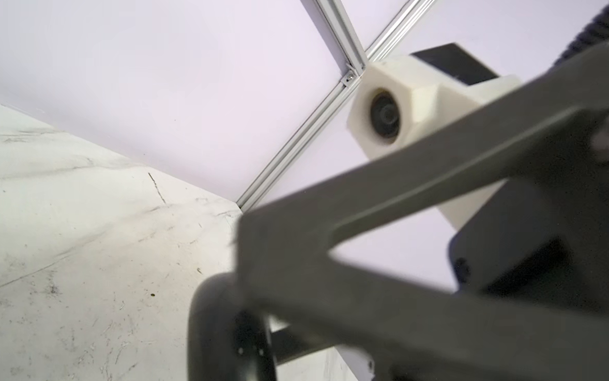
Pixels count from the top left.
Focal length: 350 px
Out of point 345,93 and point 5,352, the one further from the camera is point 345,93.
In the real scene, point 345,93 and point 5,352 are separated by 73.5cm, point to point.
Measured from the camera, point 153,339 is 29.6cm away.
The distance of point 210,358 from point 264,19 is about 59.2cm.
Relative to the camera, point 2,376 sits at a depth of 17.7cm.
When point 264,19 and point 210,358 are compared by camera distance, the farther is point 264,19.
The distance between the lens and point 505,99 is 7.4cm.
